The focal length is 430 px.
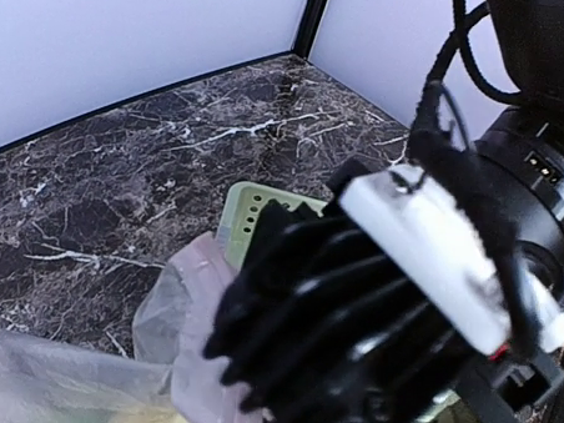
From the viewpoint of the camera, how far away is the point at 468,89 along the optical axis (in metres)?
0.705

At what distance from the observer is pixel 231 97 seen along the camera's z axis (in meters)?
0.669

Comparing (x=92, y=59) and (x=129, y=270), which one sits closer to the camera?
(x=129, y=270)

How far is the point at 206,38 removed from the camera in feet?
2.208

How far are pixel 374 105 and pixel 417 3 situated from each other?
233mm

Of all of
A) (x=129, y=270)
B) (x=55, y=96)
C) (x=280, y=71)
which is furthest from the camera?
(x=280, y=71)

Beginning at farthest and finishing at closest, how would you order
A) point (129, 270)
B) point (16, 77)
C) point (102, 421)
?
point (16, 77) → point (129, 270) → point (102, 421)

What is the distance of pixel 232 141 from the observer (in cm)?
59.2

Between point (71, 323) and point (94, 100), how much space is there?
1.166 feet

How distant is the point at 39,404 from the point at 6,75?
0.398 m

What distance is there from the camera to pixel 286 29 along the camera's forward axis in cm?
82.9

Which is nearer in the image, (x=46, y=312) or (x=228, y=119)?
(x=46, y=312)

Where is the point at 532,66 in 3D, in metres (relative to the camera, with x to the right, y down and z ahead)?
(0.076, -0.042, 0.109)

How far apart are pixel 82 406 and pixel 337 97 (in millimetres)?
661

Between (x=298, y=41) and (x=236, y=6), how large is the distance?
0.235 metres

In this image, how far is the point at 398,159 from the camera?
68.0 cm

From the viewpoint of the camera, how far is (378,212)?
67 mm

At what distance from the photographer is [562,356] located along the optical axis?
0.489m

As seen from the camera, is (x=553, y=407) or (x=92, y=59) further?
(x=92, y=59)

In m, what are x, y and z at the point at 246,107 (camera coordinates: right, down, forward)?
(-0.055, -0.163, 0.660)

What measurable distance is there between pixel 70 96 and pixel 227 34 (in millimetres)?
306

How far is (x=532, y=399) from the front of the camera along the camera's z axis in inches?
4.15

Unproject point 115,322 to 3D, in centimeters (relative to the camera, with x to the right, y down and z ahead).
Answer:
(-15.3, 10.4, 36.6)
